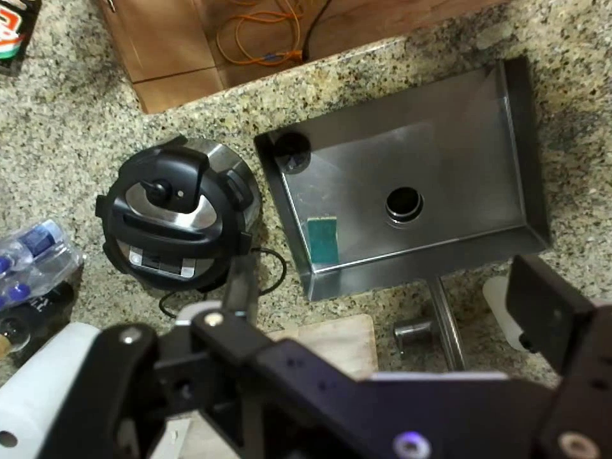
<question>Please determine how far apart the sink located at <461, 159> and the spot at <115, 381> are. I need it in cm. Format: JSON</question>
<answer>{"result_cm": 105.9}</answer>
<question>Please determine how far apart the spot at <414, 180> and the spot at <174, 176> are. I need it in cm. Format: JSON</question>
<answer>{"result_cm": 59.3}</answer>
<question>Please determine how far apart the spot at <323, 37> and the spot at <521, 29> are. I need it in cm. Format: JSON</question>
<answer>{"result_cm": 91.9}</answer>
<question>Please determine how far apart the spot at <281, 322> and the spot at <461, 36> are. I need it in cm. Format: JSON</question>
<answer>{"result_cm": 68.4}</answer>
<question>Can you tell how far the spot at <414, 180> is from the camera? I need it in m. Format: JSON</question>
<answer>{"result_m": 1.084}</answer>
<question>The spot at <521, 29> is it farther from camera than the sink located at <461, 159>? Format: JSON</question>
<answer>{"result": false}</answer>
